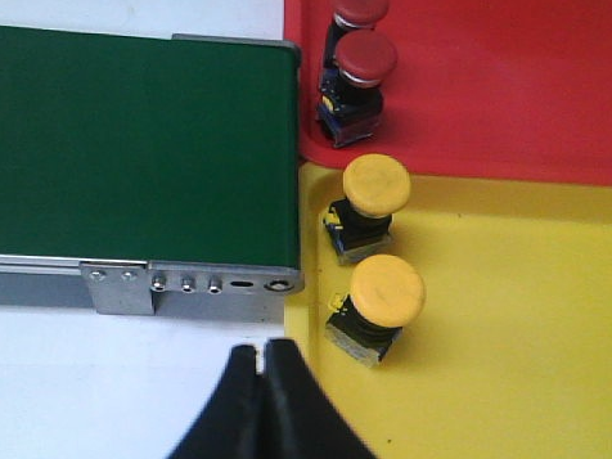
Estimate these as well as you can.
### How far off is the spot at (100, 5) from the spot at (559, 124)?
a: 168.3 centimeters b: 367.3 centimeters c: 77.2 centimeters d: 35.4 centimeters
d

### What distance separates the spot at (376, 417) from the camera?
a: 35.9 centimeters b: 51.5 centimeters
a

### What's the distance to the spot at (568, 328) from the camera position?
a: 5.1 centimeters b: 40.1 centimeters c: 20.2 centimeters d: 10.2 centimeters
b

### Is the spot at (18, 417) less than 20 centimeters from the camera?
a: Yes b: No
b

### Please tell me the depth of the spot at (100, 5) as seen from the camera.
a: 30.2 centimeters b: 47.6 centimeters
b

